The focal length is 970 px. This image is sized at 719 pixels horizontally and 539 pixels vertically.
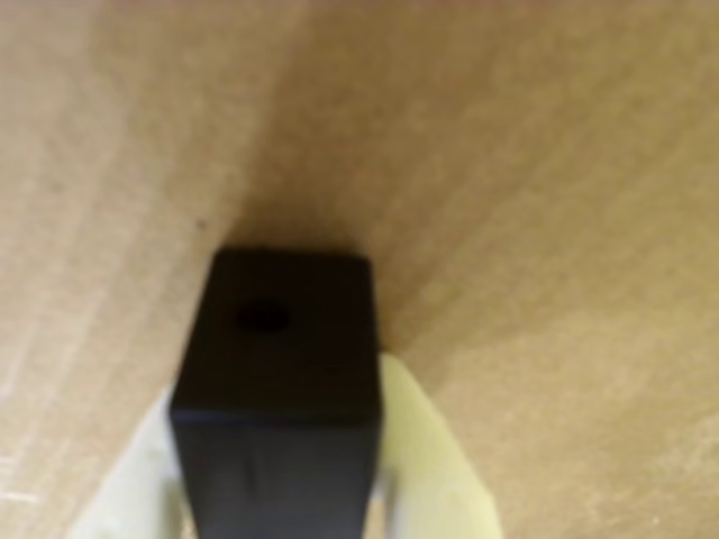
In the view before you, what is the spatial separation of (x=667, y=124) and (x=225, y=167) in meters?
0.05

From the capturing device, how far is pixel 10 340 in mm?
114

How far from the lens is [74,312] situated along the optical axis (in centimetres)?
11.2

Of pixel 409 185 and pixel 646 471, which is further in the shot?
pixel 646 471

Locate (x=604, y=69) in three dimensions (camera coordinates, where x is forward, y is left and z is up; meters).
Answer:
(0.095, -0.024, 0.019)

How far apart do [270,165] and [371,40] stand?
17mm

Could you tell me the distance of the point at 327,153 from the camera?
10.0cm

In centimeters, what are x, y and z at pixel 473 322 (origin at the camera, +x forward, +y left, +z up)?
(11.8, -1.4, -0.8)

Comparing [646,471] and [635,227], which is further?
[646,471]

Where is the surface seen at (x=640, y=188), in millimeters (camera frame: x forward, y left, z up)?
(105, -31, 8)

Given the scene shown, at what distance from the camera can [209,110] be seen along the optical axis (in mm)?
95

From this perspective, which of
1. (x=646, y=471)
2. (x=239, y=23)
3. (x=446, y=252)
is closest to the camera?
(x=239, y=23)

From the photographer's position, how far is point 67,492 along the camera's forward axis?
13.5 centimetres

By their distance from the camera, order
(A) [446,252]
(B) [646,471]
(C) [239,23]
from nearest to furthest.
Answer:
1. (C) [239,23]
2. (A) [446,252]
3. (B) [646,471]

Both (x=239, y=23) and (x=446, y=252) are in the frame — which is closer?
(x=239, y=23)

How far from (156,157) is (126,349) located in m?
0.03

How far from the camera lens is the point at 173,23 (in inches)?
3.49

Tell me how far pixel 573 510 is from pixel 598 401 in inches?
1.16

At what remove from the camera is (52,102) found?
94 millimetres

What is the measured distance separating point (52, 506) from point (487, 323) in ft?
0.22

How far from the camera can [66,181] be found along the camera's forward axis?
10.0 centimetres

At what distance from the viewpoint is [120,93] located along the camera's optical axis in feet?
0.31
